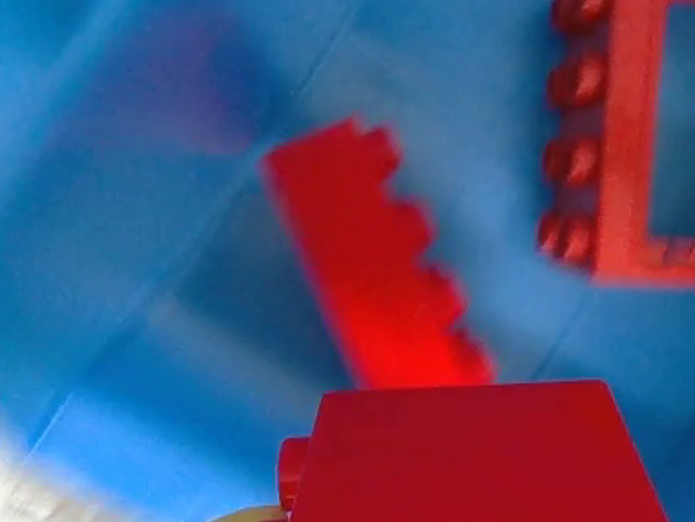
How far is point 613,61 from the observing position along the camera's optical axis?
13.4 cm

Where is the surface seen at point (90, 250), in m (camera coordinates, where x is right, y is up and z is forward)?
(-0.057, 0.002, 0.169)

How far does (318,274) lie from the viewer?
0.135 meters

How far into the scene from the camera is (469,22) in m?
0.160

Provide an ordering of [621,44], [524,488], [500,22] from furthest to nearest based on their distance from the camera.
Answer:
1. [500,22]
2. [621,44]
3. [524,488]

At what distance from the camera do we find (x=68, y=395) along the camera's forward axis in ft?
0.566

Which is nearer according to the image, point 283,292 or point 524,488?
point 524,488

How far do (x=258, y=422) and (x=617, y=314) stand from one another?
3.56 inches

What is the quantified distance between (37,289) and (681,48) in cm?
15.7

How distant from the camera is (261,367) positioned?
0.171 metres

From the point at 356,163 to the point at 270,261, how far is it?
44mm

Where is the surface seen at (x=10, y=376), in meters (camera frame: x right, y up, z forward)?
(-0.076, -0.027, 0.172)

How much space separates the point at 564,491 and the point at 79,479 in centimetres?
14.2

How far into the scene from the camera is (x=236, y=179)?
0.166 meters

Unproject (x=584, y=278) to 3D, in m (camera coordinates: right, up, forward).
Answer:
(0.057, -0.004, 0.168)

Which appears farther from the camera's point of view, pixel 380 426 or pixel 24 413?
pixel 24 413

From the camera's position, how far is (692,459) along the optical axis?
16.8 cm

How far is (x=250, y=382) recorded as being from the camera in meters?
0.171

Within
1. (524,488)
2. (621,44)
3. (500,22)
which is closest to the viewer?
(524,488)

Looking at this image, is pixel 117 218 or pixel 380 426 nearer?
pixel 380 426

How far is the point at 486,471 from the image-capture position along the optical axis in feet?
0.225

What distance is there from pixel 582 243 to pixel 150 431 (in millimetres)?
108
